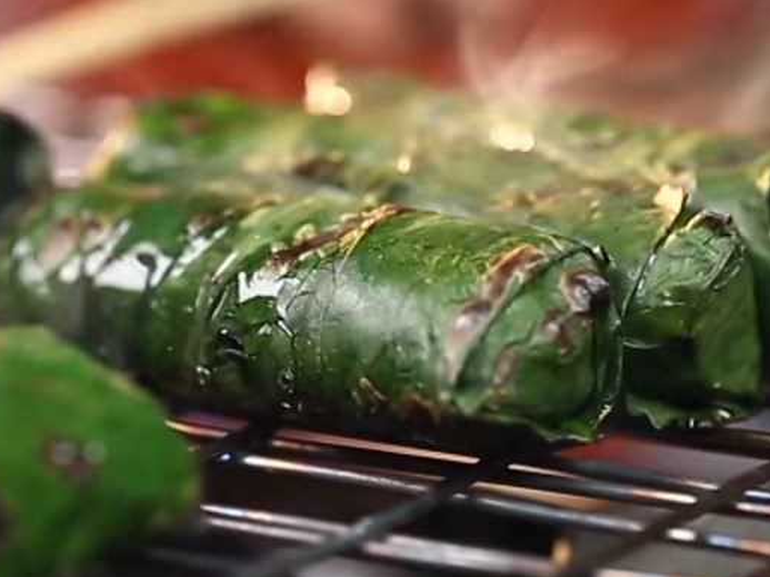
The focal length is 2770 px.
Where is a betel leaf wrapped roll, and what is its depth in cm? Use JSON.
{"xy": [494, 187], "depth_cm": 28.8}
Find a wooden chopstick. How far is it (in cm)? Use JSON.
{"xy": [130, 21], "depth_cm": 41.2}
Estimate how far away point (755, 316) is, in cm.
27.1
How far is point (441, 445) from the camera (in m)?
0.263
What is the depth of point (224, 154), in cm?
31.1
